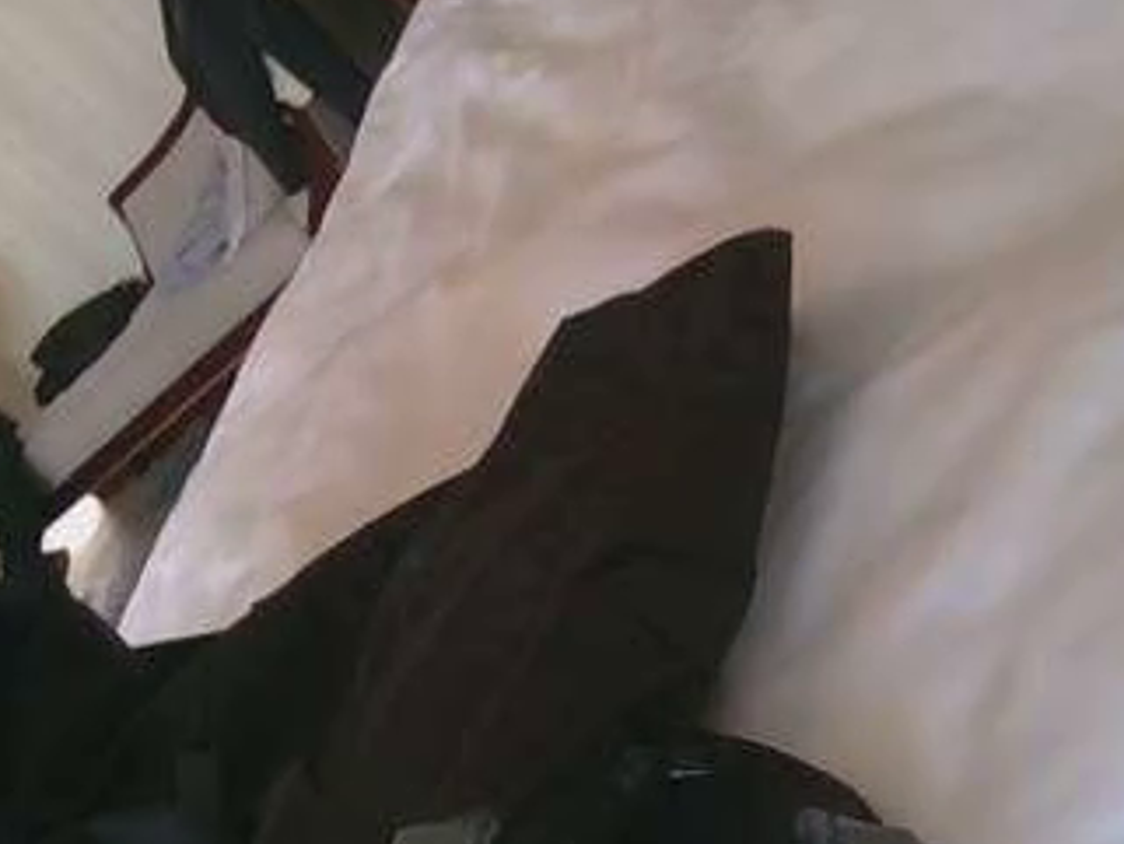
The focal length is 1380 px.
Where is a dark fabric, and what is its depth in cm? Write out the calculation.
Location: (92, 323)
Edges: (40, 376), (134, 282)
Size in the image = sqrt((134 - 40)^2 + (376 - 282)^2) = 133 px
True size ≈ 39.4 cm
Depth = focal length * true size / size in the image = 1380 * 39.4 / 133 = 408.8 cm
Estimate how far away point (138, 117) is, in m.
3.774
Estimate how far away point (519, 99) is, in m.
0.927
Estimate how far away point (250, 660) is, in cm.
45.6
